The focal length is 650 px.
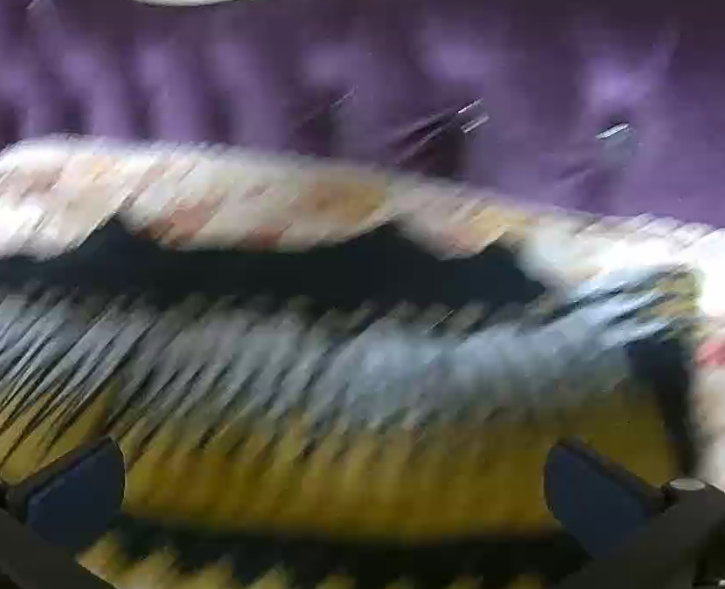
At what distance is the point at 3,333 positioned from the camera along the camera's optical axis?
26.8cm

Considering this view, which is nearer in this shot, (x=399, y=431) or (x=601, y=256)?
(x=399, y=431)

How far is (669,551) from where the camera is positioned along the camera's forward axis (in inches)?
2.76

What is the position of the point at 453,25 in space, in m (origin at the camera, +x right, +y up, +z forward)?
(0.052, 0.152, 0.345)

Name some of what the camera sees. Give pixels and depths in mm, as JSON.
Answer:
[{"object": "sweater", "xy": [243, 386], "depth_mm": 217}]

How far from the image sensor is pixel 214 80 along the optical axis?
1.540ft

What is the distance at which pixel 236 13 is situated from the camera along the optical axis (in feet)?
1.455

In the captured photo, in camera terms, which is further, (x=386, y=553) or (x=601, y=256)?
(x=601, y=256)

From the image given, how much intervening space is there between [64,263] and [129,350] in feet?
0.410

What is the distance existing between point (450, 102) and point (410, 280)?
5.61 inches

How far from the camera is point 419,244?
0.994 ft

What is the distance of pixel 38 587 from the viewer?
0.199ft

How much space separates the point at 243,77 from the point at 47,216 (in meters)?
0.175

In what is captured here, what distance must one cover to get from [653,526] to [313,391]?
5.78 inches

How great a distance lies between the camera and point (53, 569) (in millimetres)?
65

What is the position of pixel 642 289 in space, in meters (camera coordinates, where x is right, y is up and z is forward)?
(0.110, 0.002, 0.240)

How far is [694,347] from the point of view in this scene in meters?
0.208

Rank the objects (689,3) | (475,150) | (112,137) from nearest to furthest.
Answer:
1. (689,3)
2. (475,150)
3. (112,137)
